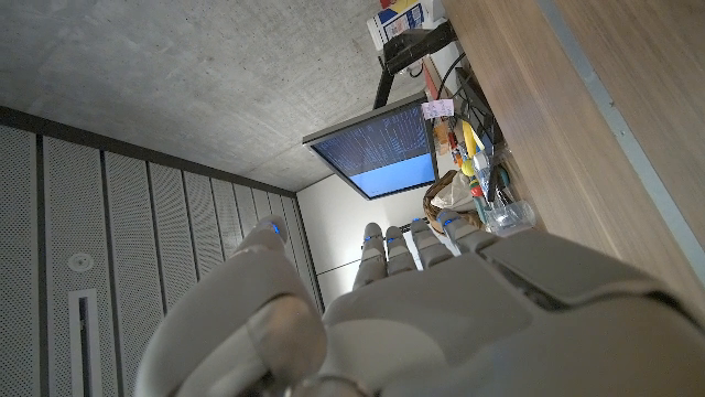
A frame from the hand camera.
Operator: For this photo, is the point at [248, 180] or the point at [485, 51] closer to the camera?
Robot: Pretty sure it's the point at [485, 51].
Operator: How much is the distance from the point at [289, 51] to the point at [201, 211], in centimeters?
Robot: Around 107.6 cm, point to point.
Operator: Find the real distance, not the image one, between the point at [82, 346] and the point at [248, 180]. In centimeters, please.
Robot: About 135.0 cm apart.
